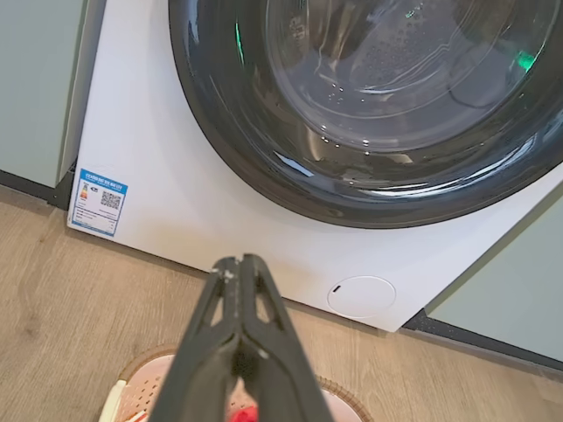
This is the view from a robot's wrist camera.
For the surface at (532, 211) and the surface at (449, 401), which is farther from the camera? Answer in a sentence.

Of the surface at (532, 211) and the surface at (449, 401), the one sitting further away is the surface at (449, 401).

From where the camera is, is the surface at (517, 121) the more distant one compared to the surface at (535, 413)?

nope

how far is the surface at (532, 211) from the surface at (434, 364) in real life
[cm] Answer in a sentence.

The vector from the surface at (434, 364) to the surface at (532, 211) has a length of 36 cm.

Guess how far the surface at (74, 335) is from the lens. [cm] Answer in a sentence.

From the viewpoint of this photo, the surface at (74, 335) is 55 cm away.

